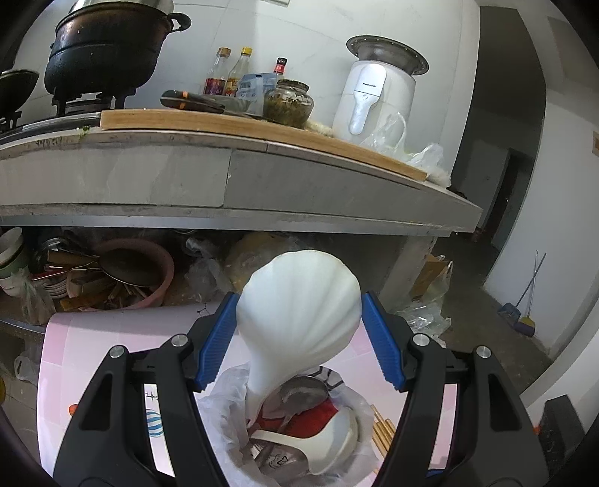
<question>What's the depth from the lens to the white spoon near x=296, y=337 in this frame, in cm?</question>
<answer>11.0 cm</answer>
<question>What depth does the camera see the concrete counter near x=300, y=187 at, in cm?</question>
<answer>23.1 cm</answer>
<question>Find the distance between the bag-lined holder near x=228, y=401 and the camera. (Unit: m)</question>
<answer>0.113 m</answer>
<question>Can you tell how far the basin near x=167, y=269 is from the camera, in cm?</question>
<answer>45.9 cm</answer>
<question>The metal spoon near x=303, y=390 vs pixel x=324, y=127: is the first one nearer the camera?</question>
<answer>Yes</answer>
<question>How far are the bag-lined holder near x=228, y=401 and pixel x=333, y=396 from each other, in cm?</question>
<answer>7.7 cm</answer>
